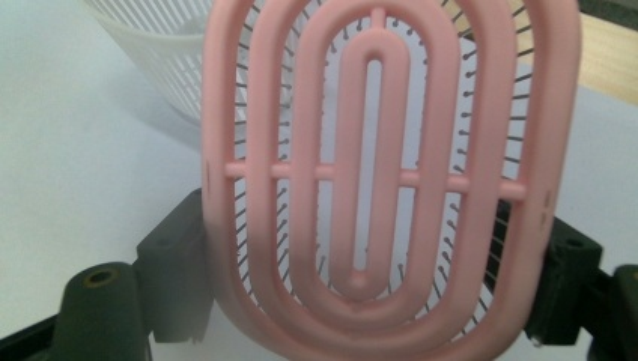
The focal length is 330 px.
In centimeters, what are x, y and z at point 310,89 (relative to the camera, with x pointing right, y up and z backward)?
(-0.1, 1.9, -6.7)

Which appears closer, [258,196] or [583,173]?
[258,196]

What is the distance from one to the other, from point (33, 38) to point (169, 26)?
14.5 cm

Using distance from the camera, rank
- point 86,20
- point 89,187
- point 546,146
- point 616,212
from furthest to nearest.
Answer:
1. point 86,20
2. point 89,187
3. point 616,212
4. point 546,146

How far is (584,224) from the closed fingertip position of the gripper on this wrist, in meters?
0.180

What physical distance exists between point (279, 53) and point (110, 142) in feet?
0.776

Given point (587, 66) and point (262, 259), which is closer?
point (262, 259)

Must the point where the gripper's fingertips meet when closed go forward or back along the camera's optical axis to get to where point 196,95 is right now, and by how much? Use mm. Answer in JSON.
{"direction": "forward", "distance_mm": 97}

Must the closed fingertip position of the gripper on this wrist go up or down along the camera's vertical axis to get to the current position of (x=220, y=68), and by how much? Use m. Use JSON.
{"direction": "up", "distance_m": 0.032}

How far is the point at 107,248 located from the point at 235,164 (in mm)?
196

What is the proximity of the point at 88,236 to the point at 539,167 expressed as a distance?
258 millimetres

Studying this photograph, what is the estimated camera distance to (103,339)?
0.049 metres

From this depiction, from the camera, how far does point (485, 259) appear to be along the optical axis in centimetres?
6.8

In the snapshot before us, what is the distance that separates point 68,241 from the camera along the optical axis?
22.1 centimetres

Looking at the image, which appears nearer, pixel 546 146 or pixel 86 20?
pixel 546 146

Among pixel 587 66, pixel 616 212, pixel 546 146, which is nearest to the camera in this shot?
pixel 546 146

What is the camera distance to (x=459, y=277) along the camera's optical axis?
0.069 metres

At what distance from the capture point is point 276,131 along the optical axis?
0.071m

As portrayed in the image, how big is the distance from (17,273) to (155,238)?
22.6 cm

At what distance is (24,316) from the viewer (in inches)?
8.02

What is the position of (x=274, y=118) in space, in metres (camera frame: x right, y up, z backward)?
(-0.009, 0.014, -0.070)

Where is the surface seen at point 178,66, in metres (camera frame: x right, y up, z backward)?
(-0.078, 0.064, -0.181)

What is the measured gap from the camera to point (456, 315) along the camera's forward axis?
0.071 metres

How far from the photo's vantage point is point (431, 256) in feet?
0.227

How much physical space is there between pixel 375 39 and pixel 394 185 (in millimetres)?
30

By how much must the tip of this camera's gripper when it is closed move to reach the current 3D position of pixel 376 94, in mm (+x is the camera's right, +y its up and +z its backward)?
(36, 75, -137)

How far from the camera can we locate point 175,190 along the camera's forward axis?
0.755ft
